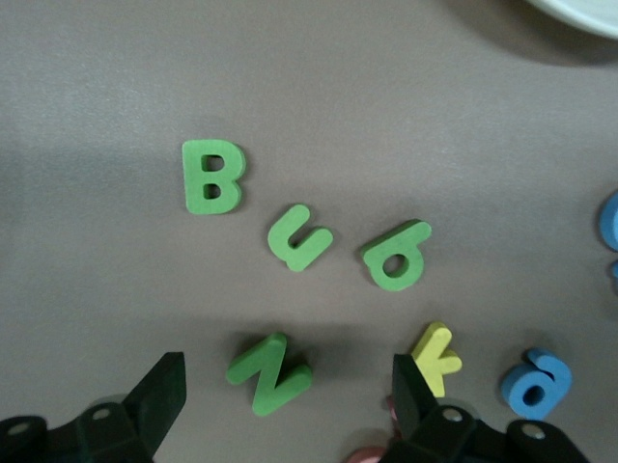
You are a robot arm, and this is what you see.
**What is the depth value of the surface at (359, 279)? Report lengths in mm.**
Approx. 174 mm.

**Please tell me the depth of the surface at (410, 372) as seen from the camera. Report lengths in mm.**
Approx. 134 mm.

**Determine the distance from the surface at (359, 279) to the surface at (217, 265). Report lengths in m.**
Approx. 0.065 m.

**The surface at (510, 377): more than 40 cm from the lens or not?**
No.

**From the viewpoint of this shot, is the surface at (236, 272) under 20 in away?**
Yes.

